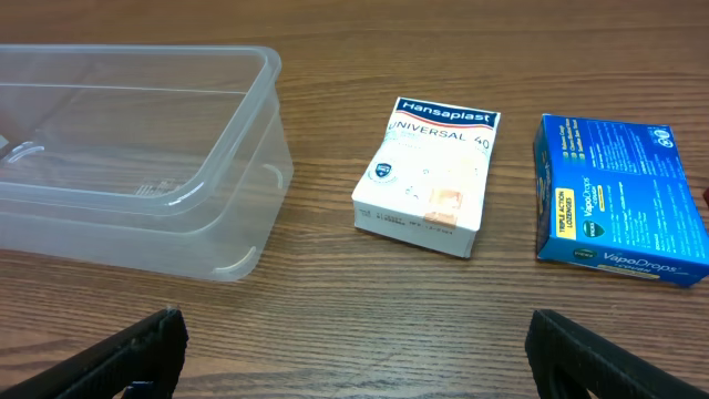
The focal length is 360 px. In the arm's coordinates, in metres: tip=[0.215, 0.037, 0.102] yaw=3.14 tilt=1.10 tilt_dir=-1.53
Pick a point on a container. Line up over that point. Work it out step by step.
Container: pixel (146, 165)
Going straight down, the gripper lands: below the image
Error right in the image ~ -0.194 m
Error up in the image ~ 0.187 m
Image right, in the arm's axes = (cos(yaw), sin(yaw)) = (cos(3.14), sin(3.14)) = (-1.000, 0.002)
Image up, in the arm's axes = (-sin(yaw), cos(yaw)) = (-0.002, -1.000)
Move = error right * image right + error up * image up = -0.194 * (-1.000, 0.002) + 0.187 * (-0.002, -1.000) = (0.194, -0.187) m
Target = tip + move = (0.215, 0.037) + (0.194, -0.187) = (0.409, -0.150) m
Length of the move = sqrt(0.194**2 + (-0.187)**2) = 0.269 m
Already lined up (within 0.02 m)? 0.269 >= 0.02, so no
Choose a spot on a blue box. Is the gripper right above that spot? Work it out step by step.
Blue box: pixel (618, 223)
Going straight down, the gripper lands: below the image
Error right in the image ~ 0.145 m
Error up in the image ~ 0.084 m
Image right, in the arm's axes = (cos(yaw), sin(yaw)) = (cos(3.14), sin(3.14)) = (-1.000, 0.002)
Image up, in the arm's axes = (-sin(yaw), cos(yaw)) = (-0.002, -1.000)
Move = error right * image right + error up * image up = 0.145 * (-1.000, 0.002) + 0.084 * (-0.002, -1.000) = (-0.145, -0.084) m
Target = tip + move = (0.215, 0.037) + (-0.145, -0.084) = (0.070, -0.047) m
Length of the move = sqrt((-0.145)**2 + (-0.084)**2) = 0.168 m
Lined up (within 0.02 m)? 0.168 >= 0.02, so no
